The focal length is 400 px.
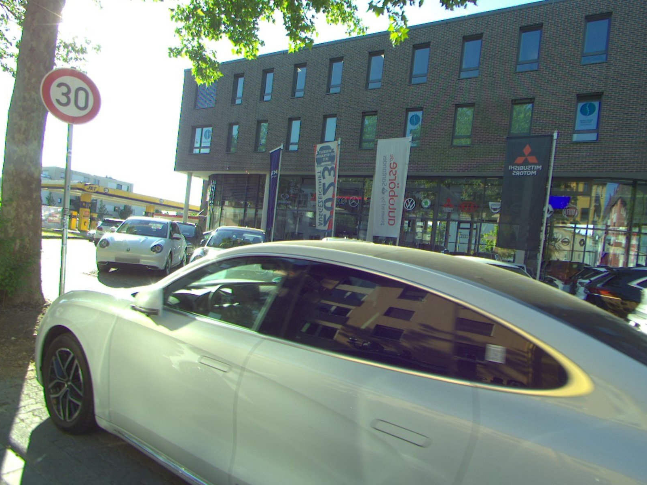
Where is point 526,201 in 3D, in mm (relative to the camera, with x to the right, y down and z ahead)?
(7101, -1368, 14153)

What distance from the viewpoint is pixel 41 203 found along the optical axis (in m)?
4.70

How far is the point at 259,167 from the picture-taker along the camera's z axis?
84.1ft

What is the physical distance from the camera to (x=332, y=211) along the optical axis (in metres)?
18.4

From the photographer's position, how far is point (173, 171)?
1169 inches

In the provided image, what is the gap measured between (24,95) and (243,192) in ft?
73.3

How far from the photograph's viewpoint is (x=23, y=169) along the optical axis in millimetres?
5000

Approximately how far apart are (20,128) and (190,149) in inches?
1000

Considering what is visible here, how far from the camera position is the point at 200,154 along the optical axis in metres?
28.6

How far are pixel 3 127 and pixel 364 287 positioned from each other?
16.3 ft

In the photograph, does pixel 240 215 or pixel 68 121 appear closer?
pixel 68 121

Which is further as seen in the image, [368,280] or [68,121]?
[68,121]

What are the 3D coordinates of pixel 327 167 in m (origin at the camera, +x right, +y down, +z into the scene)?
(0.20, -3.31, 18.56)

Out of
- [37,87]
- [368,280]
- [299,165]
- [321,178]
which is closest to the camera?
[368,280]

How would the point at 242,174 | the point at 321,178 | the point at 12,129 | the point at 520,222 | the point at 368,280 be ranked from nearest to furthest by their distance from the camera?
the point at 368,280
the point at 12,129
the point at 520,222
the point at 321,178
the point at 242,174

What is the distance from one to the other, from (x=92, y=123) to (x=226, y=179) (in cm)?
2396

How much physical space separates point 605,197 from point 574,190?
1.65m

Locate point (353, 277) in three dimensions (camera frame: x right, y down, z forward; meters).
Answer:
(0.14, 0.16, 1.83)

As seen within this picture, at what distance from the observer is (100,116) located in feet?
15.8

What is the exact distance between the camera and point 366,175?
888 inches

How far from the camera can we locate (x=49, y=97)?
14.2 ft

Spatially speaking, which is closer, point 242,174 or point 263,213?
point 263,213

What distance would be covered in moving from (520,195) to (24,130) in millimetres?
14213
